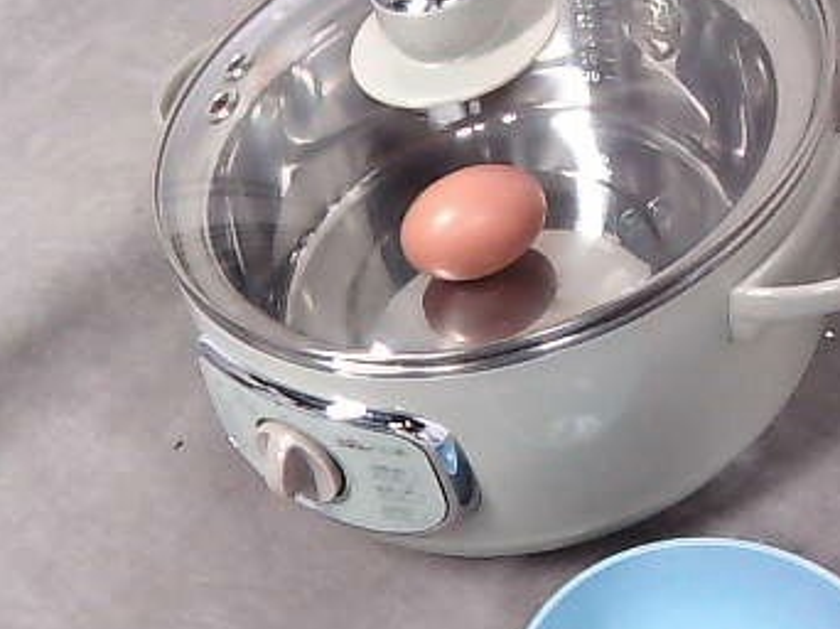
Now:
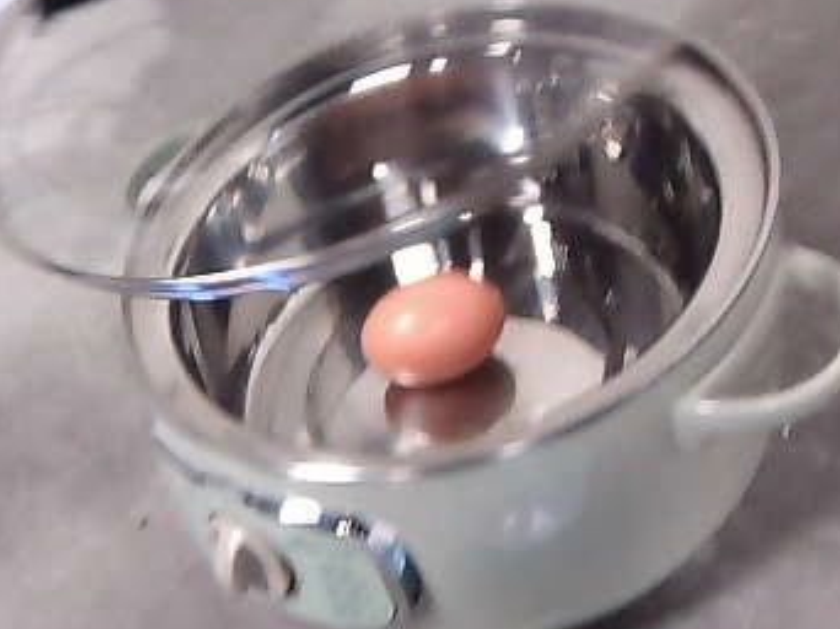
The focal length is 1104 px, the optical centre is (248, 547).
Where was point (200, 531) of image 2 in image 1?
[247, 436]
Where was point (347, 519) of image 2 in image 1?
[399, 417]
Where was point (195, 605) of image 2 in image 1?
[233, 521]
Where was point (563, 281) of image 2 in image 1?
[608, 185]
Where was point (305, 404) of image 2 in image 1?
[347, 307]
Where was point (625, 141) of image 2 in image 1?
[671, 39]
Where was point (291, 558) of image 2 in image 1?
[341, 459]
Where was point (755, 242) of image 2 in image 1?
[808, 129]
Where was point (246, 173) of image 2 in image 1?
[288, 75]
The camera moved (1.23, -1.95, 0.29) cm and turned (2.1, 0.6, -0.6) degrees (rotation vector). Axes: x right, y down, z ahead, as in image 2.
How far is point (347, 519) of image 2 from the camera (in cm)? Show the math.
Match in image 1: (399, 417)
Lens distortion: small
Corrected for the turn = (399, 417) rotated by (-2.1, -0.6, 0.6) degrees = (388, 460)
Disparity in y = 460 − 519 = -59 px
Pixels from centre = 460 − 547 = -87 px
Depth = (focal length × move down − pixels from centre × move ahead) ÷ disparity = (1104 × (-1.95) − (-87) × 0.29) ÷ (-59) = (-2152.8 − (-25.23)) ÷ (-59) = -2127.57 ÷ (-59) = 36.1 cm
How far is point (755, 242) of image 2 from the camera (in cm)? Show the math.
Match in image 1: (808, 129)
Lens distortion: small
Corrected for the turn = (808, 129) rotated by (-2.1, -0.6, 0.6) degrees = (790, 182)
Disparity in y = 182 − 242 = -60 px
Pixels from centre = 182 − 547 = -365 px
Depth = (focal length × move down − pixels from centre × move ahead) ÷ disparity = (1104 × (-1.95) − (-365) × 0.29) ÷ (-60) = (-2152.8 − (-105.85)) ÷ (-60) = -2046.95 ÷ (-60) = 34.1 cm
